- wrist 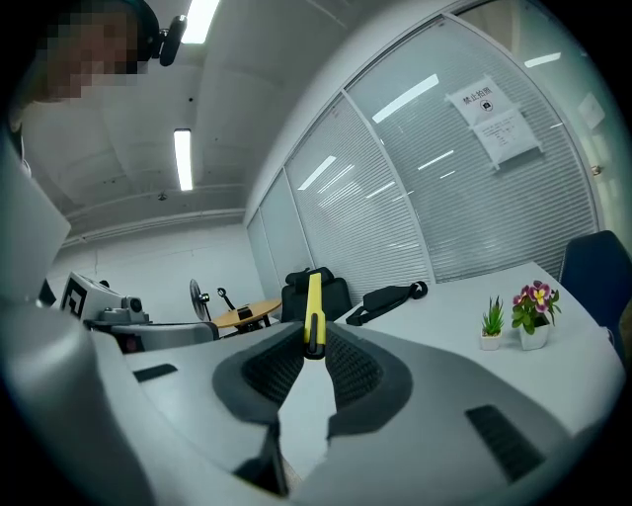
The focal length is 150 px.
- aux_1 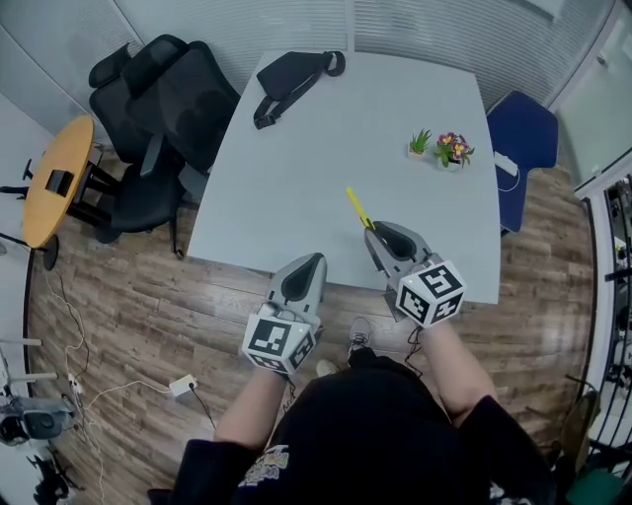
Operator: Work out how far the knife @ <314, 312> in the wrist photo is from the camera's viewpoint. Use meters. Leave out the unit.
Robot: 0.12
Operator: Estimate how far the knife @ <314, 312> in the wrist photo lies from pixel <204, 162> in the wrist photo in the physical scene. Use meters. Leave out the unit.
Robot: 3.55
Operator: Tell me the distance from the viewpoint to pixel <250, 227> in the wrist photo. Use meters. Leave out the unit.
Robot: 3.11
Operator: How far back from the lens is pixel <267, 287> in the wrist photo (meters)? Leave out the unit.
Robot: 2.94
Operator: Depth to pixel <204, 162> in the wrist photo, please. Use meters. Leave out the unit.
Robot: 2.27
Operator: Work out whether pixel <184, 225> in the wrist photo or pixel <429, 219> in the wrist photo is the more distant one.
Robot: pixel <184, 225> in the wrist photo
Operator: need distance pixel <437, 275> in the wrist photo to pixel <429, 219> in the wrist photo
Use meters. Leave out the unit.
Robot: 0.33
